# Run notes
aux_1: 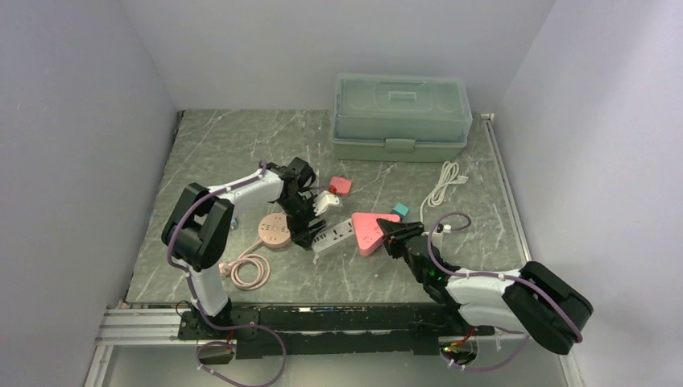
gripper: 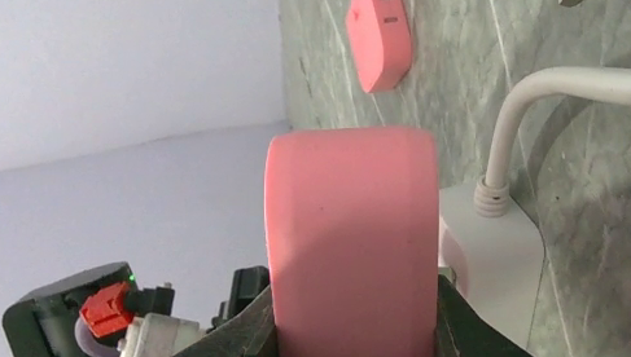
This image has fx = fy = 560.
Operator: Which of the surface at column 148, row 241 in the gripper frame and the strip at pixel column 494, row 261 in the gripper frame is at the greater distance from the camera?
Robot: surface at column 148, row 241 in the gripper frame
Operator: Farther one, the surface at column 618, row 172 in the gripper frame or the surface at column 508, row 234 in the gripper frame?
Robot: surface at column 508, row 234 in the gripper frame
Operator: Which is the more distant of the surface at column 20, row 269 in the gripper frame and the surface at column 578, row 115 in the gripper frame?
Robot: surface at column 20, row 269 in the gripper frame
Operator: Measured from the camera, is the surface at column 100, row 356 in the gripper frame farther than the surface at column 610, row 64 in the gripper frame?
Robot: Yep
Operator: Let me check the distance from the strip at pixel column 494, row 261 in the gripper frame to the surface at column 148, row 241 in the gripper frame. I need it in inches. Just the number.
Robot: 31.0
